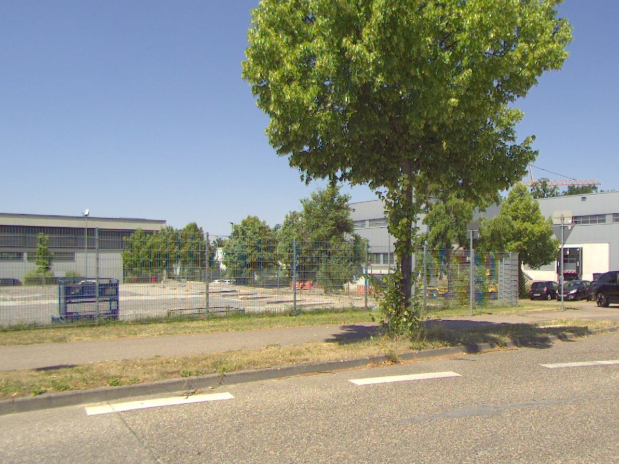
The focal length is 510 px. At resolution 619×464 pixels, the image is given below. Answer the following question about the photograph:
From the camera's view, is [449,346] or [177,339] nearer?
[449,346]

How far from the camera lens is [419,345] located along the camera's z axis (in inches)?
300

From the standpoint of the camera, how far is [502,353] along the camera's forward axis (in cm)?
756

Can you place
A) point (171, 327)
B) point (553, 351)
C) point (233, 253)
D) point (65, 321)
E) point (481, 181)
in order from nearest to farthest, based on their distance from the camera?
point (553, 351) → point (481, 181) → point (171, 327) → point (65, 321) → point (233, 253)

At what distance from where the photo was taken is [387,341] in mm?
7185

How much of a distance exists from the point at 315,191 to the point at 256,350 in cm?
3381

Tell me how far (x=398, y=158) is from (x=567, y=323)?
17.4 feet

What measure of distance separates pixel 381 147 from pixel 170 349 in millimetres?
5269

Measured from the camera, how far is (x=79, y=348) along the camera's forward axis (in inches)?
316

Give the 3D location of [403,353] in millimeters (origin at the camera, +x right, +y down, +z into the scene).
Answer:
(1373, 1699, 7269)

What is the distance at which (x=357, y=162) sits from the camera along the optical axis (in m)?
8.76

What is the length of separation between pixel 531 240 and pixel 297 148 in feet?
127

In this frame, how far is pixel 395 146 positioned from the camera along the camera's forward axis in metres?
8.66

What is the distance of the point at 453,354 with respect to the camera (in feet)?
24.6

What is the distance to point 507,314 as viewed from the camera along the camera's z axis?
543 inches

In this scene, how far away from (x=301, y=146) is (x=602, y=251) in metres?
67.4

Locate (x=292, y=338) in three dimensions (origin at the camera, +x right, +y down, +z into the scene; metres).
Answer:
(-0.29, 1.83, 9.12)

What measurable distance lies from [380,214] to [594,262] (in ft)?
219

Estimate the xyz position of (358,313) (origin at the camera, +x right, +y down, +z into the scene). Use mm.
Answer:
(1302, 2079, 13514)

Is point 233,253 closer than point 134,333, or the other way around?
point 134,333

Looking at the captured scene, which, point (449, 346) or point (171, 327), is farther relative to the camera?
point (171, 327)

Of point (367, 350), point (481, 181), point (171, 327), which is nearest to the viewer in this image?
point (367, 350)

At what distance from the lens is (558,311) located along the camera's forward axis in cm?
1480
